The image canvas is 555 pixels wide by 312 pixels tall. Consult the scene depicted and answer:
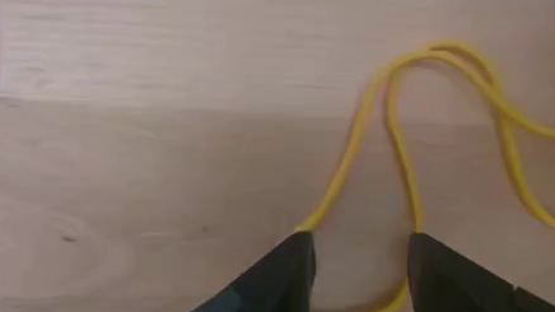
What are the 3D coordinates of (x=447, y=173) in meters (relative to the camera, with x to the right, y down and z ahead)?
(0.043, 0.004, 0.101)

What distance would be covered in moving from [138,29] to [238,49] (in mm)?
22

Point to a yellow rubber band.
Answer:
[507,141]

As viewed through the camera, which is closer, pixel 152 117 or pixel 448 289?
pixel 448 289

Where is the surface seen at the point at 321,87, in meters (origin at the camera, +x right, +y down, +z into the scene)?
(0.011, -0.016, 0.099)

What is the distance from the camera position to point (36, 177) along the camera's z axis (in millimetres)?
96

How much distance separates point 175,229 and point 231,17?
50 mm

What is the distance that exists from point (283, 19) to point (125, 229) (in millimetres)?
60

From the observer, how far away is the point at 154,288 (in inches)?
3.82

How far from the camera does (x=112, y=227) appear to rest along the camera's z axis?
97mm

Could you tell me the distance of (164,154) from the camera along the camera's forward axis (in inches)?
3.83

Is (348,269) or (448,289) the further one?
(348,269)

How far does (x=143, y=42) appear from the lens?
97 millimetres

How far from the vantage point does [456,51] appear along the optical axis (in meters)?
0.10

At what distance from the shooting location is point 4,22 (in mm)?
96

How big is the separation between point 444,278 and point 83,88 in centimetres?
8.6

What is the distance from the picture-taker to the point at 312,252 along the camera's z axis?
0.09m

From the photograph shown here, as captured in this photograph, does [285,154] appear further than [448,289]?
Yes
